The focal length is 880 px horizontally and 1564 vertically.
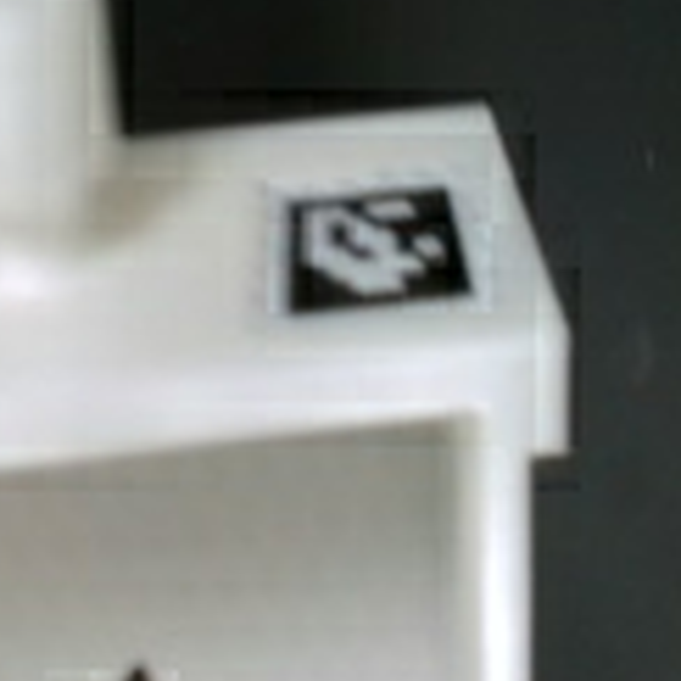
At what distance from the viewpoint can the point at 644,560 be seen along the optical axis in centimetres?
20.8

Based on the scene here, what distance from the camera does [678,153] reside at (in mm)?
182

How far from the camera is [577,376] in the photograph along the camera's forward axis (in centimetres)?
19.4

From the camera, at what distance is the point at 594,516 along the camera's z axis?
20.4cm

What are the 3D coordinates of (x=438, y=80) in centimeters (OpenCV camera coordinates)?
(2.0, -3.0, 17.7)

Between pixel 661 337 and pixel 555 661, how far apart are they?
0.053m

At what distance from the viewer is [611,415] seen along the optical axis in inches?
7.78

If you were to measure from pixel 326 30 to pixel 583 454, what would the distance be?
81 mm

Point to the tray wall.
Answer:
[153, 639]

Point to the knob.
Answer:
[13,92]

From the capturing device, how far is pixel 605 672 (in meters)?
0.216

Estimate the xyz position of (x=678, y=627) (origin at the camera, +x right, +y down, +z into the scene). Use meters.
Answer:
(0.082, 0.039, 0.213)

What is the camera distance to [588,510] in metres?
0.204

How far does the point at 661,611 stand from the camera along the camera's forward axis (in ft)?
0.694

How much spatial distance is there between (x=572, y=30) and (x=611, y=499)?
0.212 feet

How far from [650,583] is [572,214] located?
59mm

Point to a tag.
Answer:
[382, 248]
